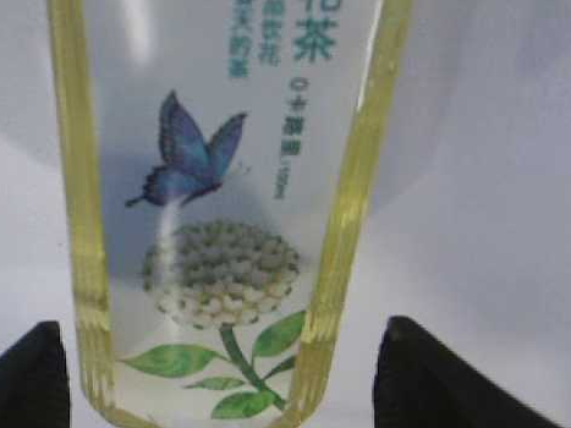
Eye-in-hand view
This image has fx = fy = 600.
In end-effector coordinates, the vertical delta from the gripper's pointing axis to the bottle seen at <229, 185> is 3.6 centimeters up.
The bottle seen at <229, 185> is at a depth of 9.9 centimeters.
